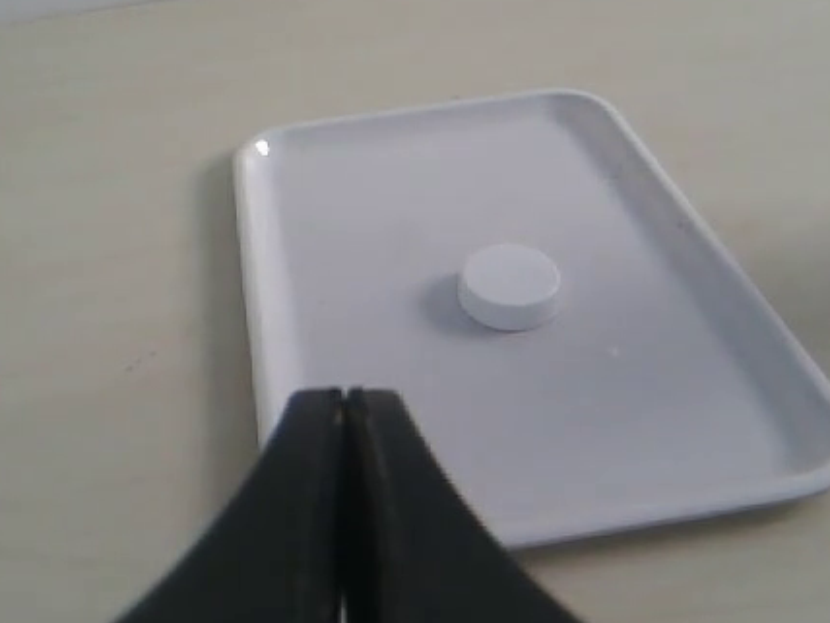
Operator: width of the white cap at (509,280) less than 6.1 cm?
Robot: yes
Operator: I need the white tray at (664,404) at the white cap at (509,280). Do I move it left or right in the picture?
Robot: left
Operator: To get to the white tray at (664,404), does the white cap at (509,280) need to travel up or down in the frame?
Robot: down
